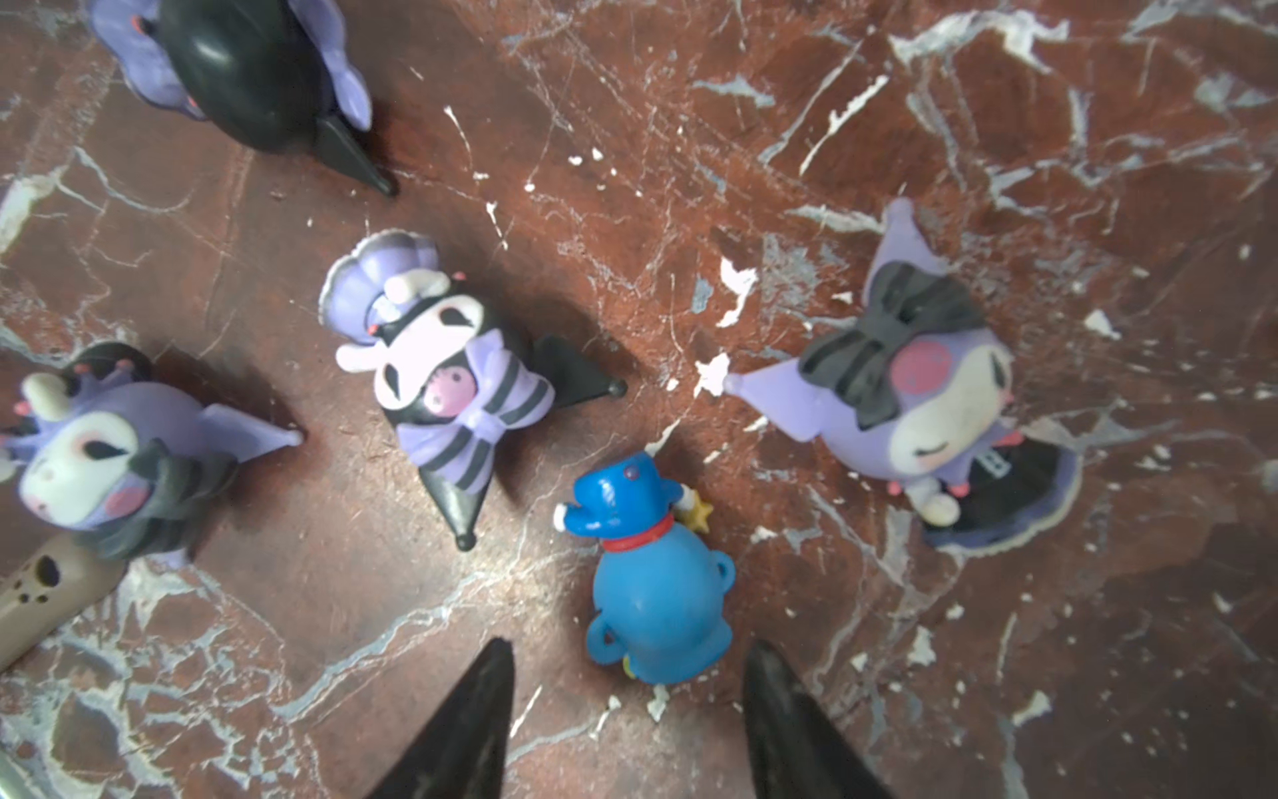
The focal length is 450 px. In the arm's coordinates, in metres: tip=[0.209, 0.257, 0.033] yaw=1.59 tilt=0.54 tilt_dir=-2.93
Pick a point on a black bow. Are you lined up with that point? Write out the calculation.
Black bow: pixel (916, 303)
Where the gripper would land: (619, 651)
Gap right in the picture ≈ 0.057 m
Gap up in the picture ≈ 0.066 m
Picture right, in the arm's axes = (cos(yaw), sin(yaw)) = (cos(1.59), sin(1.59)) = (-0.019, 1.000)
Picture up, in the arm's axes = (-sin(yaw), cos(yaw)) = (-1.000, -0.019)
Move = gap right * picture right + gap up * picture up = 0.057 * (-0.019, 1.000) + 0.066 * (-1.000, -0.019) = (-0.067, 0.056) m
Target = tip + move = (0.209, 0.257) + (-0.067, 0.056) = (0.142, 0.313) m
Distance to move = sqrt((-0.067)^2 + 0.056^2) = 0.087 m
Lined up (within 0.02 m)? 0.087 >= 0.02, so no
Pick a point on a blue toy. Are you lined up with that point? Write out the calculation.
Blue toy: pixel (663, 580)
Where the gripper would land: (619, 651)
Gap right in the picture ≈ 0.009 m
Gap up in the picture ≈ 0.015 m
Picture right, in the arm's axes = (cos(yaw), sin(yaw)) = (cos(1.59), sin(1.59)) = (-0.019, 1.000)
Picture up, in the arm's axes = (-sin(yaw), cos(yaw)) = (-1.000, -0.019)
Move = gap right * picture right + gap up * picture up = 0.009 * (-0.019, 1.000) + 0.015 * (-1.000, -0.019) = (-0.015, 0.009) m
Target = tip + move = (0.209, 0.257) + (-0.015, 0.009) = (0.194, 0.266) m
Distance to move = sqrt((-0.015)^2 + 0.009^2) = 0.017 m
Lined up (within 0.02 m)? 0.017 < 0.02, so yes
